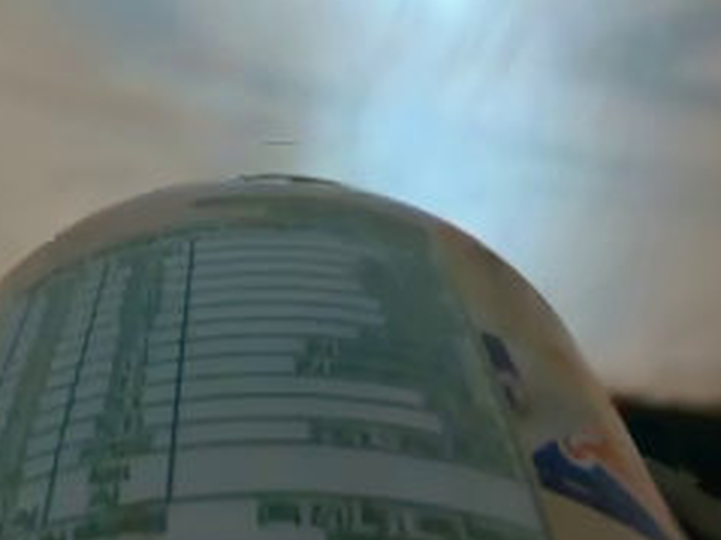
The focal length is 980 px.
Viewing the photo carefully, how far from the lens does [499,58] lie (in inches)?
7.33

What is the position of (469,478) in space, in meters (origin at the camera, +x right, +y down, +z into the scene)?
(0.007, 0.013, 0.063)

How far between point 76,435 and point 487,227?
0.184 metres

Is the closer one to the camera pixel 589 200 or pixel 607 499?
pixel 607 499

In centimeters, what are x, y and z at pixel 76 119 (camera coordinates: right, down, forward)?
(-6.5, -3.5, 21.7)

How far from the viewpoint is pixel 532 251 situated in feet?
0.809

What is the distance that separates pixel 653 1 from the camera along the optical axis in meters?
0.170

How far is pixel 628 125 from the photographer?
7.88 inches

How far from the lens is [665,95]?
191mm

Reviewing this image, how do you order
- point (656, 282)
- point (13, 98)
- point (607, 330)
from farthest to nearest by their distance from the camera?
point (607, 330) → point (656, 282) → point (13, 98)

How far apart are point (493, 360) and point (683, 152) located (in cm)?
14.6

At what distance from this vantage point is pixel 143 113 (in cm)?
21.3

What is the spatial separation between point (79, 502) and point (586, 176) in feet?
0.574

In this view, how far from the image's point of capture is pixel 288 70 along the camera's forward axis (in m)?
0.195

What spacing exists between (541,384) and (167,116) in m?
0.154

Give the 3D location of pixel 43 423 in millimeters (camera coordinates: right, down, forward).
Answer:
(-21, 10, 65)

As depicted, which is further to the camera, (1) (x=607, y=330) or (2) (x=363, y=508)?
(1) (x=607, y=330)

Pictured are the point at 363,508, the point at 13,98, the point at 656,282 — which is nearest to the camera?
the point at 363,508

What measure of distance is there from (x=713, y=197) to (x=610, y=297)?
4.9 cm

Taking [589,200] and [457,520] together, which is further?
[589,200]

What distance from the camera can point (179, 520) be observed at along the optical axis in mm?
57

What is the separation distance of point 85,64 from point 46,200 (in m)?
0.062

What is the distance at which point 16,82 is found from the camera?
0.681 ft
